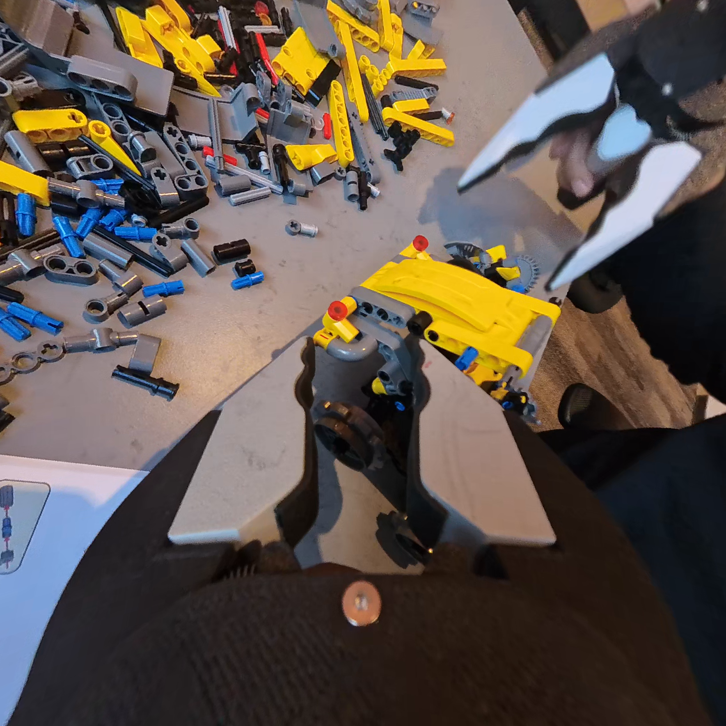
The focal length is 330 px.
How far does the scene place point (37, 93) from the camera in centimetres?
13.1

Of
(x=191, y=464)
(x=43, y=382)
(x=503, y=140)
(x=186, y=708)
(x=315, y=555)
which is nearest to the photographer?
(x=186, y=708)

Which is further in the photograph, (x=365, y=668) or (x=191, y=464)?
(x=191, y=464)

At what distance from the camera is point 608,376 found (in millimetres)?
1742

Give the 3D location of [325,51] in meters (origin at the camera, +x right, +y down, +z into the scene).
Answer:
(-0.023, -0.196, 0.214)

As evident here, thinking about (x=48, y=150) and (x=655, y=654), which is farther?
(x=48, y=150)

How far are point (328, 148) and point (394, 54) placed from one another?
13.2 cm

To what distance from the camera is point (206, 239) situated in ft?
0.546

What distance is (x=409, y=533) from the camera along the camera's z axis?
6.94 inches

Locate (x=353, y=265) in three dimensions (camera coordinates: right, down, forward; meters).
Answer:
(-0.006, -0.061, 0.210)

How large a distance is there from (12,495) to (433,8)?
415 mm

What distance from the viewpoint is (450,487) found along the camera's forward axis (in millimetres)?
71

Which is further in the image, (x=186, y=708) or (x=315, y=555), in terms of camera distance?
(x=315, y=555)

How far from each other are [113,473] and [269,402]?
8.6 cm

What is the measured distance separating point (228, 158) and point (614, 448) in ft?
1.088

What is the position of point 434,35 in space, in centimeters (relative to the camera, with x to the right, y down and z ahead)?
(6.0, -27.2, 28.3)

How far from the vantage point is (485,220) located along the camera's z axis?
294 millimetres

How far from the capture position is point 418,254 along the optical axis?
16.8cm

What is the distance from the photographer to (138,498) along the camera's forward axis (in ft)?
0.225

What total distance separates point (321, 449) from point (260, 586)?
12.6 cm

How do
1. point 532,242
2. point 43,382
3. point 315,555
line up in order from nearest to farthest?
point 43,382, point 315,555, point 532,242

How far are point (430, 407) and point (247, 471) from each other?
5.1 centimetres

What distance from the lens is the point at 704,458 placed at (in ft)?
0.688
